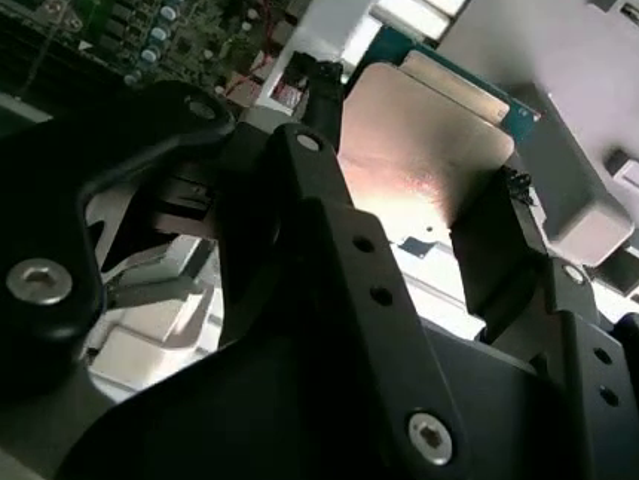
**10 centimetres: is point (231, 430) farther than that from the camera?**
nope

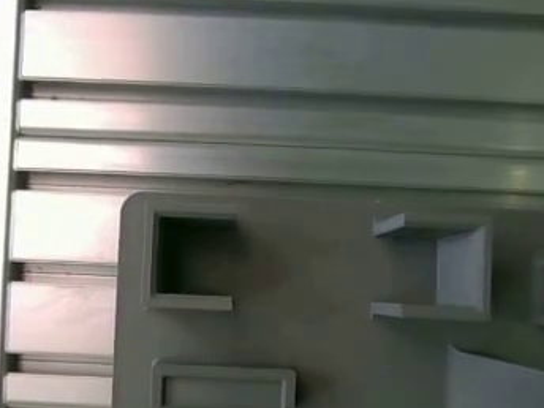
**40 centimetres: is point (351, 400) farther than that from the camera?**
nope

